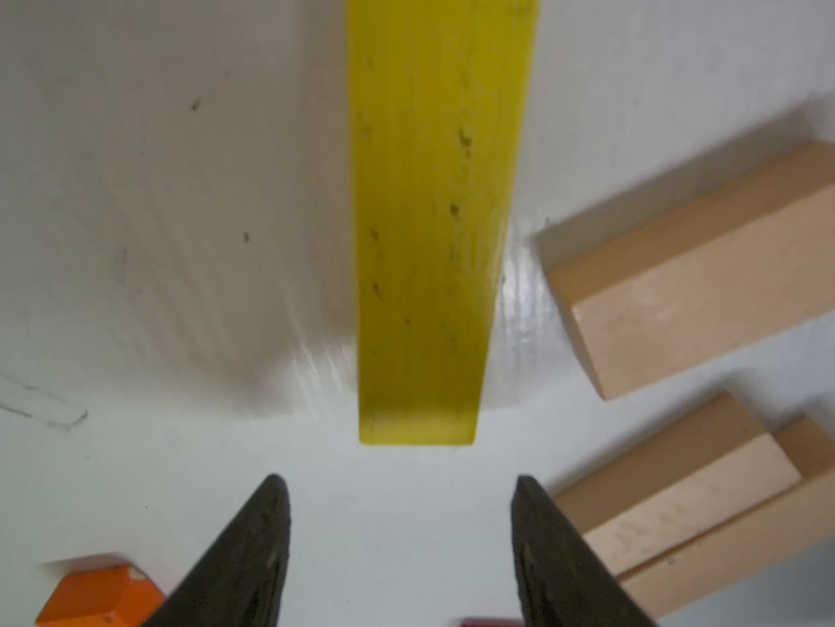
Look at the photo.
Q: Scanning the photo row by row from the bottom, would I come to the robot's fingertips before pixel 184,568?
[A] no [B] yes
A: A
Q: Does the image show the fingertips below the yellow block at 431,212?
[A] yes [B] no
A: A
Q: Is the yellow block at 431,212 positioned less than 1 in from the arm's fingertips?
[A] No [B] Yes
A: A
